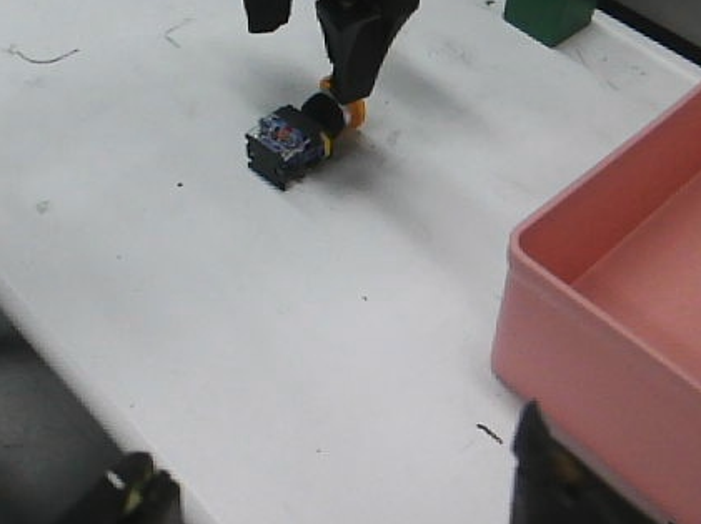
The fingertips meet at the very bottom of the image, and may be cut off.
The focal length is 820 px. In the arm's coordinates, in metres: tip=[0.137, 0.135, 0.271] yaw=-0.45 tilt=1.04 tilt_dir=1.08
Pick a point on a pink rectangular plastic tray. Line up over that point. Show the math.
Pink rectangular plastic tray: at (683, 310)
Where the gripper would land: below the image
Offset right in the image ≈ 0.207 m
Offset up in the image ≈ 0.227 m
Image right, in the arm's axes = (cos(yaw), sin(yaw)) = (cos(-0.45), sin(-0.45)) = (0.900, -0.435)
Image up, in the arm's axes = (-sin(yaw), cos(yaw)) = (0.435, 0.900)
Move = offset right × image right + offset up × image up = 0.207 × (0.900, -0.435) + 0.227 × (0.435, 0.900) = (0.285, 0.114) m
Target = tip + move = (0.137, 0.135) + (0.285, 0.114) = (0.422, 0.249) m
Distance to move = √(0.285² + 0.114²) = 0.307 m
Lined up already (within 0.02 m)? 0.307 ≥ 0.02, so no
